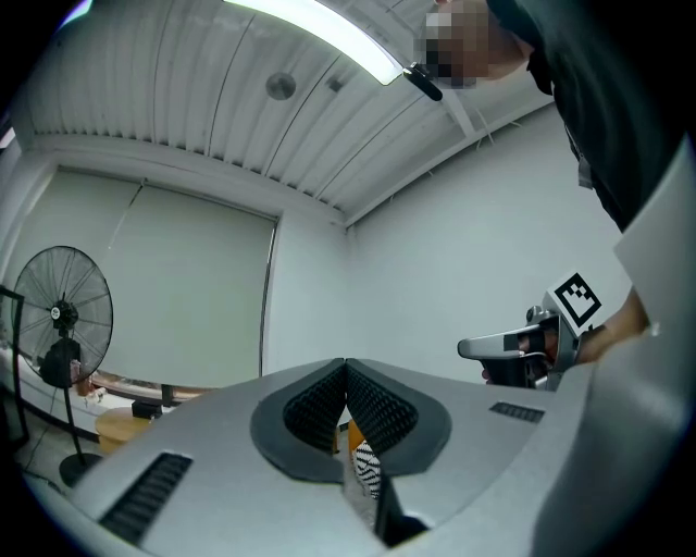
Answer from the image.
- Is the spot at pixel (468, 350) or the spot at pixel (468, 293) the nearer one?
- The spot at pixel (468, 350)
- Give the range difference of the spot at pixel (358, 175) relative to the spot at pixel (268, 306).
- 1 ft
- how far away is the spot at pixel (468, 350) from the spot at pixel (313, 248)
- 6 ft
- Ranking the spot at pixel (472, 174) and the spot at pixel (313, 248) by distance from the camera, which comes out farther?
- The spot at pixel (313, 248)
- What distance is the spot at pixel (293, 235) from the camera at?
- 6 ft
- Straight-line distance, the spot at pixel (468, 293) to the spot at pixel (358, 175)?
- 5 ft
